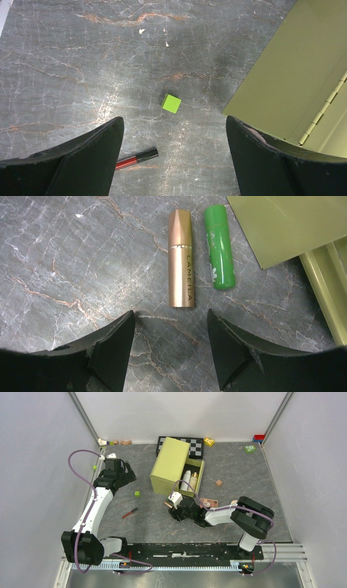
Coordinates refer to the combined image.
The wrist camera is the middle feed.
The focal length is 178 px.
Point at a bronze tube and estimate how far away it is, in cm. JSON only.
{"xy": [180, 259], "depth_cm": 14.0}
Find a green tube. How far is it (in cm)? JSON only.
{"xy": [220, 247], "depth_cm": 14.2}
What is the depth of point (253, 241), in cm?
15.0
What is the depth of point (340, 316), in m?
0.12
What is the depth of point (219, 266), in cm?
14.1
